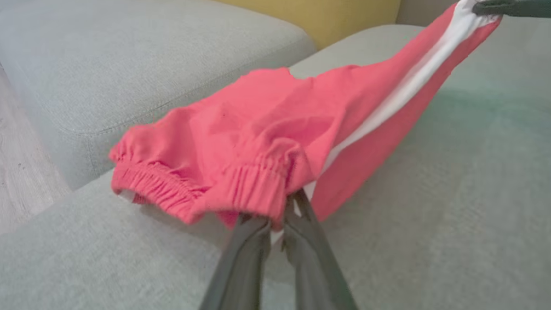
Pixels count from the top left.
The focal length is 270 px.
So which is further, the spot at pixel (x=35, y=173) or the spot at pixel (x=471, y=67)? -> the spot at pixel (x=35, y=173)
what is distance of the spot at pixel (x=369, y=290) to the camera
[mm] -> 154 mm
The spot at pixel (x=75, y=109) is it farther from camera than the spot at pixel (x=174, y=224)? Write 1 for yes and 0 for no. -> 1
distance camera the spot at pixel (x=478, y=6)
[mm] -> 240 mm
